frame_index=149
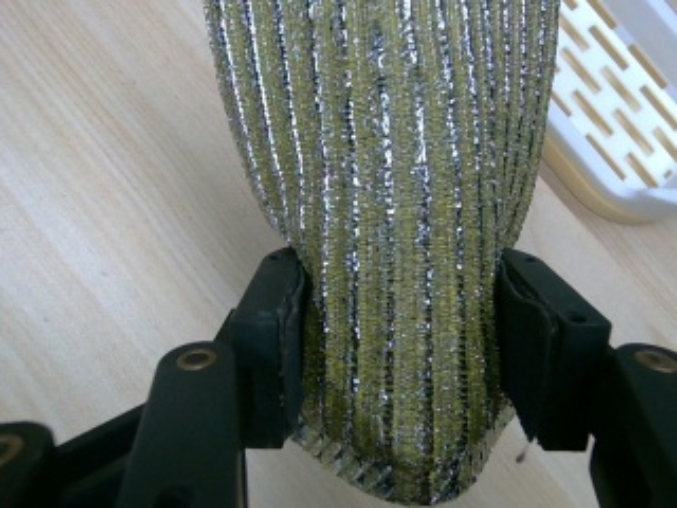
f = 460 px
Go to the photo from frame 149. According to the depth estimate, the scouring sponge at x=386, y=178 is 7 cm from the camera.
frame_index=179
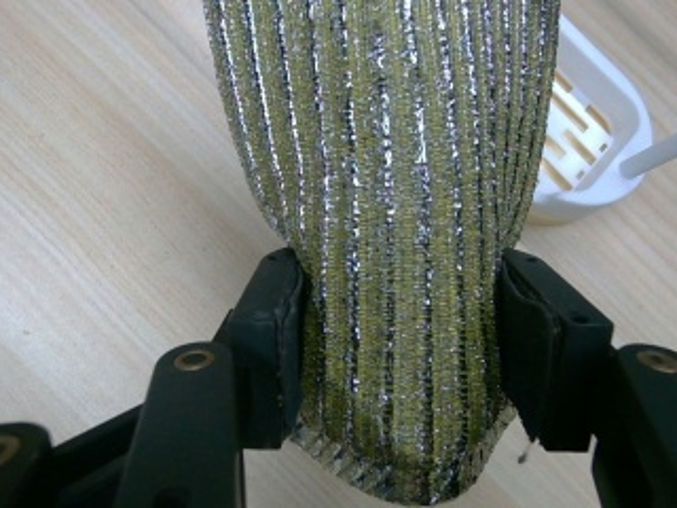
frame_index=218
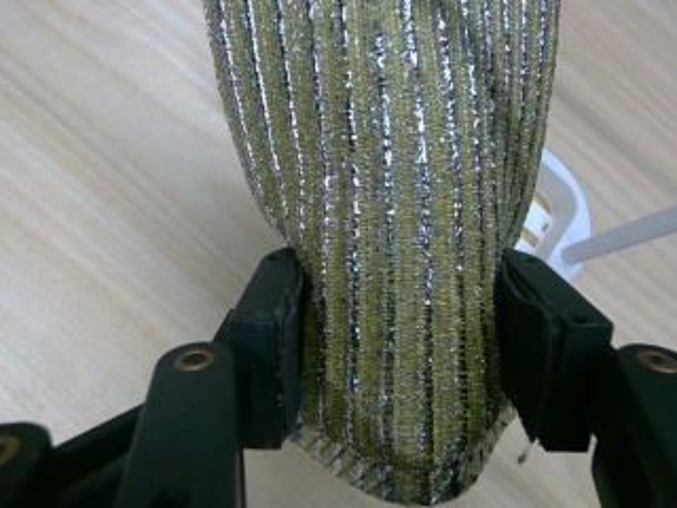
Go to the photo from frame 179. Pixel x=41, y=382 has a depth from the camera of 16 cm.
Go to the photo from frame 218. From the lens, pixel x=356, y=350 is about 8 cm away.
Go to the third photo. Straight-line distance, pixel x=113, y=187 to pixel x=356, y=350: 13 cm.
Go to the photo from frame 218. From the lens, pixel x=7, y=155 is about 17 cm away.
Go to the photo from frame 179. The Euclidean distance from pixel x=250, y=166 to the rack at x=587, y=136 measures 16 cm.
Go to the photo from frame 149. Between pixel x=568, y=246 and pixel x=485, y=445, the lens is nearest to pixel x=485, y=445.
